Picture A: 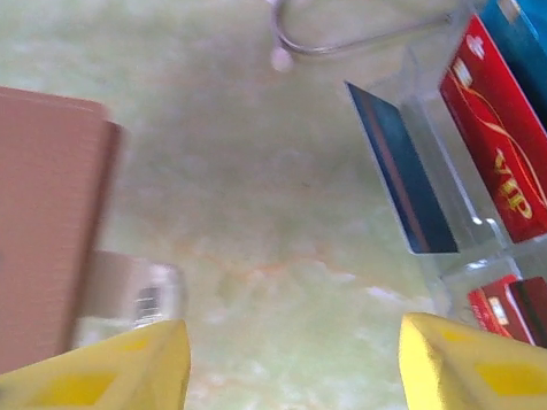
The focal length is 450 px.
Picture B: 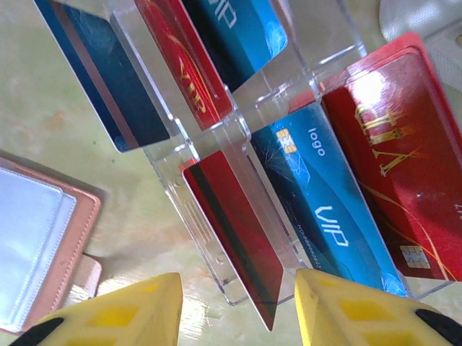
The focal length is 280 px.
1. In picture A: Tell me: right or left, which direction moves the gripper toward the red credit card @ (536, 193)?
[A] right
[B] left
A
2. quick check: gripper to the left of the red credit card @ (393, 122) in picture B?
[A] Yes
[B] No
A
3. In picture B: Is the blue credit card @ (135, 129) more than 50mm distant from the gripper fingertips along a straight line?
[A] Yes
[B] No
A
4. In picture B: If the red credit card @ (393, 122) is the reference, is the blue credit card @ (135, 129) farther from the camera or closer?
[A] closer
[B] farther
B
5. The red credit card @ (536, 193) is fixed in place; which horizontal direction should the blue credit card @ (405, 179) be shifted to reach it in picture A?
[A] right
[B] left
A
